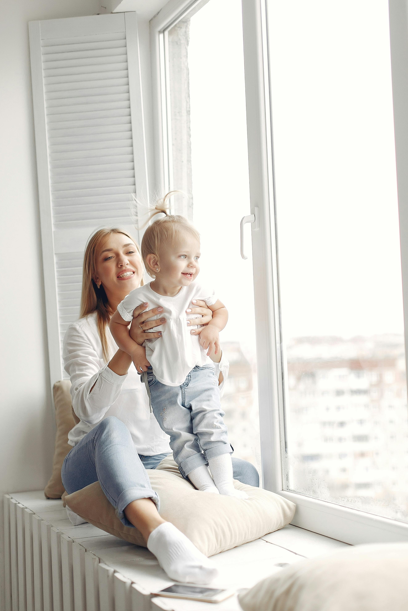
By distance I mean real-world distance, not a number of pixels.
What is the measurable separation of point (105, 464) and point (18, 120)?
1.59m

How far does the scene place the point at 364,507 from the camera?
4.15ft

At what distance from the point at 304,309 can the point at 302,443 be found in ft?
1.23

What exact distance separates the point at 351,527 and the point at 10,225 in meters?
1.70

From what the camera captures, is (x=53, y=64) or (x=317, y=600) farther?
(x=53, y=64)

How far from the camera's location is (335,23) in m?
1.32

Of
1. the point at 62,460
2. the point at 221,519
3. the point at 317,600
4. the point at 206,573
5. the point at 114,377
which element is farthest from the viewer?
the point at 62,460

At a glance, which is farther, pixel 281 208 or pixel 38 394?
pixel 38 394

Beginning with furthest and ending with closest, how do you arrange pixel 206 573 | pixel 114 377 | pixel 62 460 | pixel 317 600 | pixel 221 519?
1. pixel 62 460
2. pixel 114 377
3. pixel 221 519
4. pixel 206 573
5. pixel 317 600

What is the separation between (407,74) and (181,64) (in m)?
1.33

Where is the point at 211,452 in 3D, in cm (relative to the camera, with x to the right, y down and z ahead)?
(2, 37, 136)

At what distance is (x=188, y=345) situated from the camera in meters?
1.41

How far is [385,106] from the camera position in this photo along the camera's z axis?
117 cm

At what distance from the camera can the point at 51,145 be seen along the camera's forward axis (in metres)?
2.22

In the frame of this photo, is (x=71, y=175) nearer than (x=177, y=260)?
No

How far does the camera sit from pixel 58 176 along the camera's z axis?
2215 millimetres

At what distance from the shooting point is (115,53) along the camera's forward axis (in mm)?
2212

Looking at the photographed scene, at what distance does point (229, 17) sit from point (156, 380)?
4.25 feet

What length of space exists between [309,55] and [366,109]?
316mm

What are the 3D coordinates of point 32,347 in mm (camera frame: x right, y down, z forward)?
(-704, 171, 2215)

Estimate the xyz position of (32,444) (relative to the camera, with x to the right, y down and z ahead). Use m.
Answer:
(-0.70, 0.57, 2.19)

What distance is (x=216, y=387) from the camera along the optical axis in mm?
1475

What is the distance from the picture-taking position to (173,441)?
142cm
